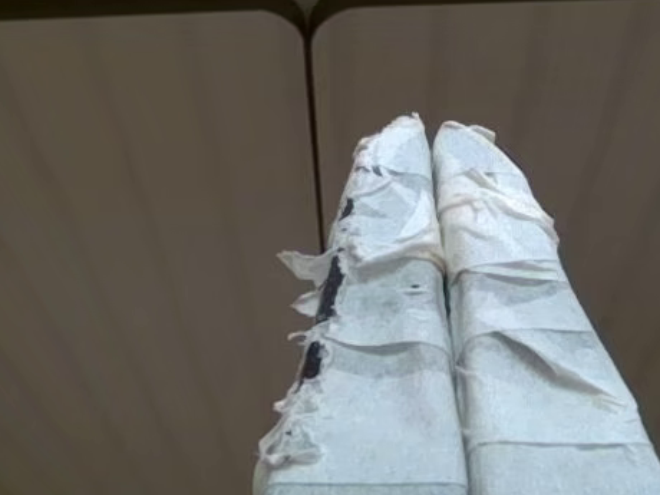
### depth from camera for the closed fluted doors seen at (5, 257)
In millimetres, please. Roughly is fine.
562

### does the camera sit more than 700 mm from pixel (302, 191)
No

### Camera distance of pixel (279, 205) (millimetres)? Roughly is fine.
524

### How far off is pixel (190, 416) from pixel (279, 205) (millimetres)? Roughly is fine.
315

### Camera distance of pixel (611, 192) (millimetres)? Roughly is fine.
523

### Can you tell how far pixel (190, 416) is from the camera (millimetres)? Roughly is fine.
780

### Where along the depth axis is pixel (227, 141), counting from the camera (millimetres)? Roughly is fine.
473

